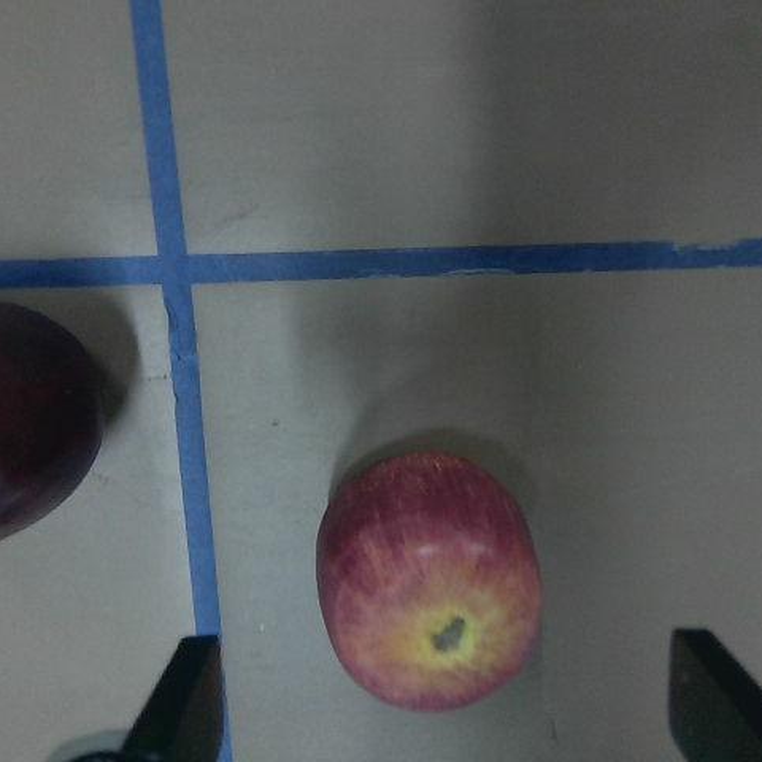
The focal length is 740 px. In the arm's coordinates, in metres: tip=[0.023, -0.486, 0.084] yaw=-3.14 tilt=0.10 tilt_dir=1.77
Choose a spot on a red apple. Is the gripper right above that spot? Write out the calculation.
Red apple: at (427, 562)
Going straight down, the gripper lands at: (422, 532)
Offset right in the image: about 0.002 m
Offset up in the image: about -0.008 m
Image right, in the arm's axes = (cos(yaw), sin(yaw)) = (cos(-3.14), sin(-3.14)) = (-1.000, -0.002)
Image up, in the arm's axes = (-sin(yaw), cos(yaw)) = (0.002, -1.000)
Move = offset right * image right + offset up * image up = 0.002 * (-1.000, -0.002) + (-0.008) * (0.002, -1.000) = (-0.002, 0.008) m
New position = tip + move = (0.023, -0.486) + (-0.002, 0.008) = (0.021, -0.478) m
Length of the move = sqrt((-0.002)^2 + 0.008^2) = 0.008 m
Lined up (within 0.02 m)? 0.008 < 0.02, so yes
